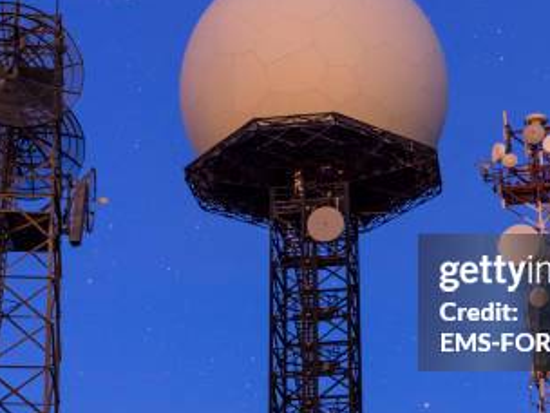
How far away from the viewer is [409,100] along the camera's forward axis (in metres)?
40.6

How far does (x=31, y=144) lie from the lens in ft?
117

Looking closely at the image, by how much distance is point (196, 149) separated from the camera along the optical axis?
42.8 meters

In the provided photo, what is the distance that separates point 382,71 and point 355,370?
391 inches

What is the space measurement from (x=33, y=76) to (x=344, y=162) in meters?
12.3

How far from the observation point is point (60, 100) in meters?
32.6

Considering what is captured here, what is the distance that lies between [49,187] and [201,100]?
1025 centimetres

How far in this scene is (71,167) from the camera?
3556 centimetres

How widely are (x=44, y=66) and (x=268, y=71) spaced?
890 centimetres

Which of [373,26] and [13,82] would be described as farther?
[373,26]

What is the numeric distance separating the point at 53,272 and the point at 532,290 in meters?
15.8

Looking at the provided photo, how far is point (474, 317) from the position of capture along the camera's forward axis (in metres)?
28.2

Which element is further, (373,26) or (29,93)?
(373,26)

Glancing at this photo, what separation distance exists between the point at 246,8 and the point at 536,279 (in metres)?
13.6

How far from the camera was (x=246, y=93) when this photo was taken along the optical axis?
132 ft

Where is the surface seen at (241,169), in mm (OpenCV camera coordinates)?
(-1150, -1278, 41676)

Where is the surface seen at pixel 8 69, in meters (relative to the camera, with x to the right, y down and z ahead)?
(-7.19, -3.69, 32.81)

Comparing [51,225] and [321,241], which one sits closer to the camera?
[51,225]

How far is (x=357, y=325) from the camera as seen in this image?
132 ft

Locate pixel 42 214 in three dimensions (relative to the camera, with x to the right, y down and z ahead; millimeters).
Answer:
(-6091, 211, 31953)

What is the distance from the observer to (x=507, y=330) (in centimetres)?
2878
